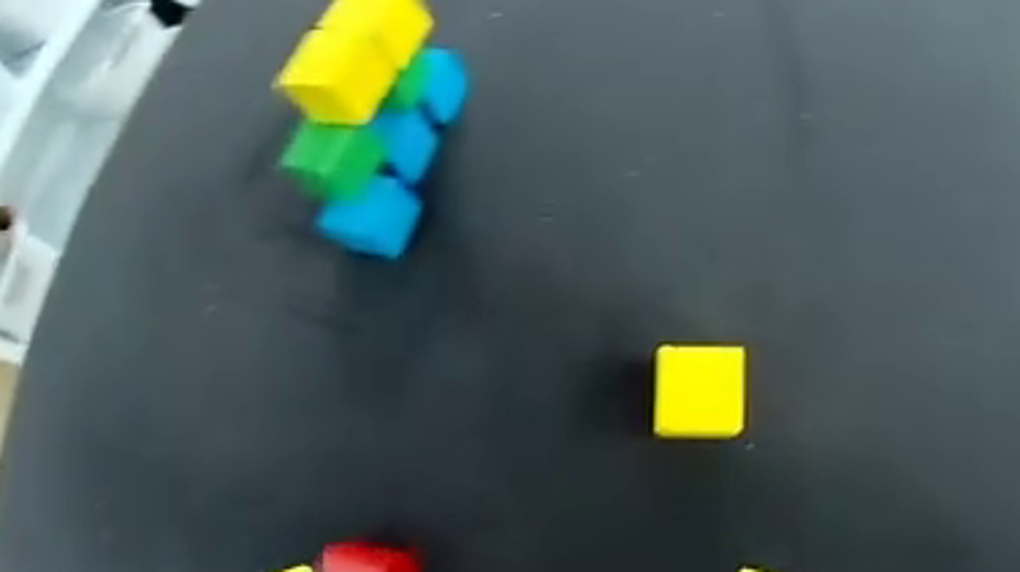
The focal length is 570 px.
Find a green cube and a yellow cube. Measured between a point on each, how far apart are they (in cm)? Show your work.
Green cube: pixel (329, 155), depth ≈ 21.9 cm
Yellow cube: pixel (698, 378), depth ≈ 19.3 cm
Offset in the image plane ≈ 17.0 cm
Depth offset = 21.9 - 19.3 = 2.6 cm
Straight-line distance = √(offset in the image plane² + depth offset²) = √(17.0² + 2.6²) = 17.2 cm
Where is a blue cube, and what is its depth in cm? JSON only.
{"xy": [373, 223], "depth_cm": 24.3}
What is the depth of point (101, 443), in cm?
29.8
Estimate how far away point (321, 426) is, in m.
0.26
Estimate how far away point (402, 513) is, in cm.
24.1
